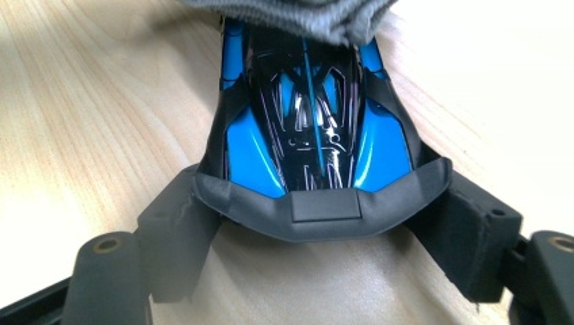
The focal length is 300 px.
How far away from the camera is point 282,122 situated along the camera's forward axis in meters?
0.080

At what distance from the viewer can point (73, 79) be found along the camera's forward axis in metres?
0.143

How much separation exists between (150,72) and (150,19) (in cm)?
4.4

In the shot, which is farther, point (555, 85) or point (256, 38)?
point (555, 85)

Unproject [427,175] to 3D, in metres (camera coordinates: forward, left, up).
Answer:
(0.071, -0.034, -0.003)

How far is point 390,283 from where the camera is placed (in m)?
0.094

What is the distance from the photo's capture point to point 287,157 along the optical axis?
0.249ft

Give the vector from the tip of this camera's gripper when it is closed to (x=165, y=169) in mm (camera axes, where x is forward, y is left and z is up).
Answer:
(4, 57, 3)

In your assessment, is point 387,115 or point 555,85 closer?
point 387,115

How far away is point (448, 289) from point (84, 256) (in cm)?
10.0

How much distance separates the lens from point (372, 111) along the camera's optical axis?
3.23 inches

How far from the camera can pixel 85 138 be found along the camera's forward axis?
125 mm

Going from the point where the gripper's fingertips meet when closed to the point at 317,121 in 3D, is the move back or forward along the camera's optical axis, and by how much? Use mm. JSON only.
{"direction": "back", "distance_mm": 34}

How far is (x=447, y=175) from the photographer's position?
0.233 ft

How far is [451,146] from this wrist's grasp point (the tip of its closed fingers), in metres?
0.060

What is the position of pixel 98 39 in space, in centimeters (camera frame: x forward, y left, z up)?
(15.8, 10.2, 6.6)

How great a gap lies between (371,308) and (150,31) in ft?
0.555

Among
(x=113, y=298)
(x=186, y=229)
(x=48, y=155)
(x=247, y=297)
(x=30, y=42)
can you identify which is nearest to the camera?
(x=113, y=298)

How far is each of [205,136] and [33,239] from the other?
7.0 centimetres

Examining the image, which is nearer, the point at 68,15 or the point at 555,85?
the point at 555,85

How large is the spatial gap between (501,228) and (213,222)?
69mm

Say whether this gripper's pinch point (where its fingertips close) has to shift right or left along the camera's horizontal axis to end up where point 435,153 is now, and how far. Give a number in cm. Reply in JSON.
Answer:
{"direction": "right", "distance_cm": 3.2}

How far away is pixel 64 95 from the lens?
13.8 centimetres

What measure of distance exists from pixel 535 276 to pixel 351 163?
1.63 inches

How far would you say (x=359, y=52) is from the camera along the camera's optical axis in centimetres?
9.2

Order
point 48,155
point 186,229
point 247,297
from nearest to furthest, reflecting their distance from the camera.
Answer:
1. point 186,229
2. point 247,297
3. point 48,155

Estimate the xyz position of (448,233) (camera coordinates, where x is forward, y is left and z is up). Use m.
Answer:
(0.072, -0.040, -0.018)
